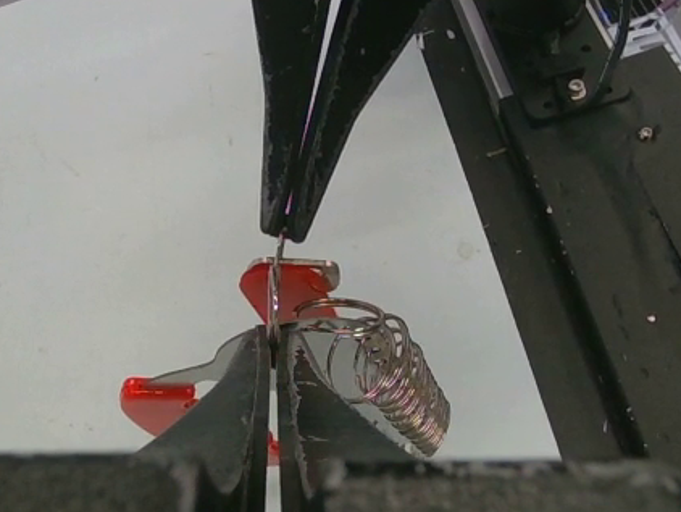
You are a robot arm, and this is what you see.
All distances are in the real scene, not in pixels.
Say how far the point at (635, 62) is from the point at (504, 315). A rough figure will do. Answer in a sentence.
The segment joining the point at (635, 62) and the point at (504, 315) has a length of 212mm.
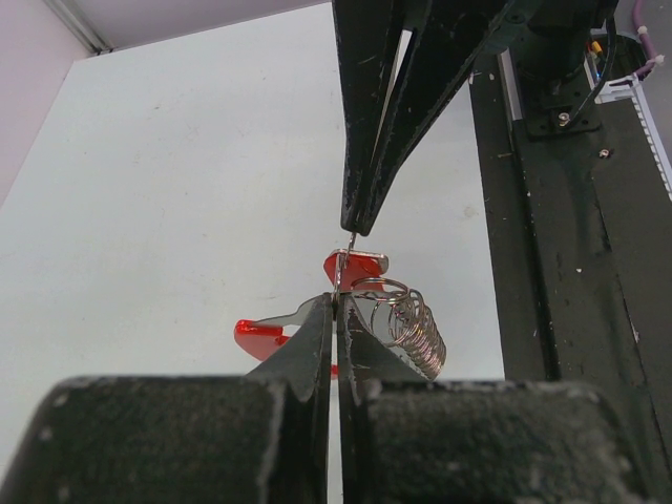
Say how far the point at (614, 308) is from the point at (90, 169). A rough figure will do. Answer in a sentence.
The segment joining the point at (614, 308) and the point at (90, 169) has a length of 679mm.
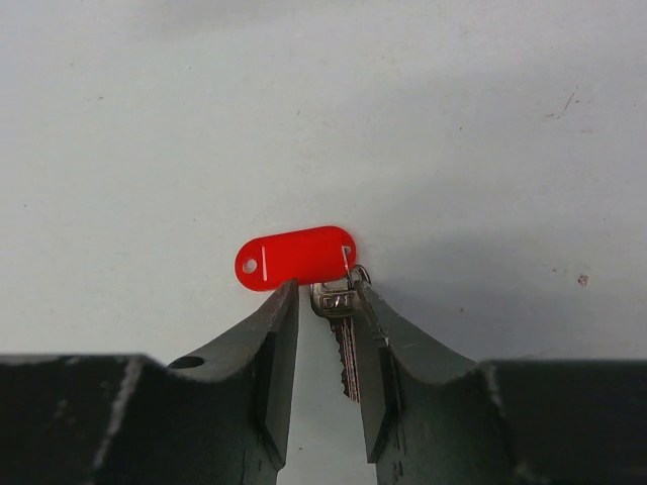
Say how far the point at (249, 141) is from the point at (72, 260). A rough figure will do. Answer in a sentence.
The segment joining the point at (249, 141) and the point at (72, 260) has a length of 94mm.
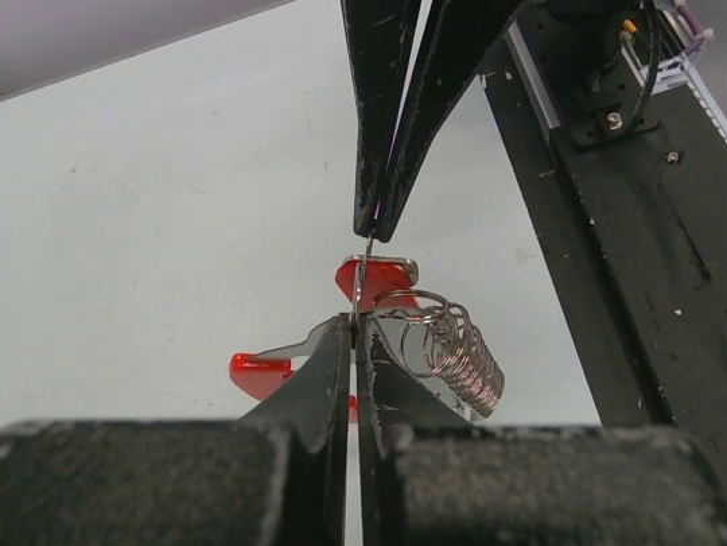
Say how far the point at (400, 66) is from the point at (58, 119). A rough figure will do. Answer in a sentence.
The segment joining the point at (400, 66) and the point at (58, 119) has a length of 673mm.
